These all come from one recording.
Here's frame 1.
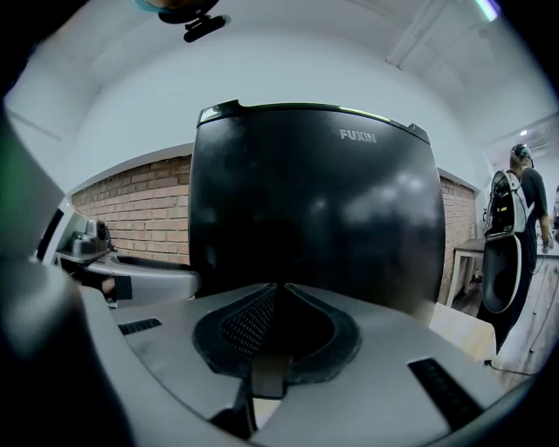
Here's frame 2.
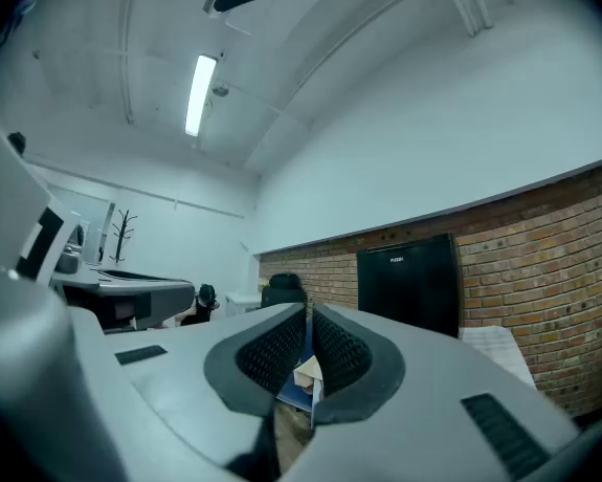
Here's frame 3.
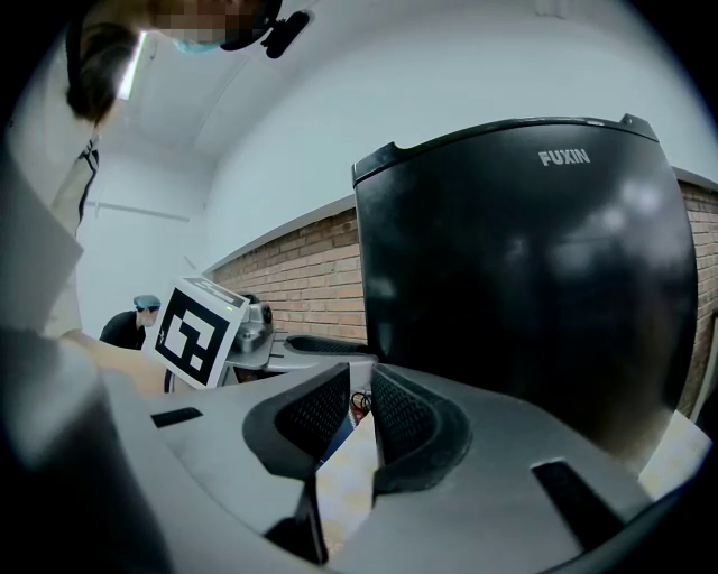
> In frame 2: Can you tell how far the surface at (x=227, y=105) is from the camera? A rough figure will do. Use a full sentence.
The surface at (x=227, y=105) lies at roughly 168 cm from the camera.
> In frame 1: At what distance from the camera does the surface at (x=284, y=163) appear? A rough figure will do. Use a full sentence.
The camera sees the surface at (x=284, y=163) at a depth of 13 cm.
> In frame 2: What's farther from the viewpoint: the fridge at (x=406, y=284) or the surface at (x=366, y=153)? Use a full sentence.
Looking at the fridge at (x=406, y=284) and the surface at (x=366, y=153), the one further back is the surface at (x=366, y=153).
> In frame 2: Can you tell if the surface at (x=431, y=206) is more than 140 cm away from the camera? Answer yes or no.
no
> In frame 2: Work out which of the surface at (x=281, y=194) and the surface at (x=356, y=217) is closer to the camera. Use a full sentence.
Between the surface at (x=281, y=194) and the surface at (x=356, y=217), the lens is nearest to the surface at (x=356, y=217).
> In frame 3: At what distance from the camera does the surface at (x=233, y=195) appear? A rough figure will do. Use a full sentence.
As far as I can tell, the surface at (x=233, y=195) is 119 cm from the camera.
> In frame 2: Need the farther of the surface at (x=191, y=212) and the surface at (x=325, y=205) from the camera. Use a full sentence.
Of the surface at (x=191, y=212) and the surface at (x=325, y=205), the more remote from the camera is the surface at (x=191, y=212).
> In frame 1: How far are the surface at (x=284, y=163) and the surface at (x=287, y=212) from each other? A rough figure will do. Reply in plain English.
Straight-line distance, the surface at (x=284, y=163) to the surface at (x=287, y=212): 5 cm.
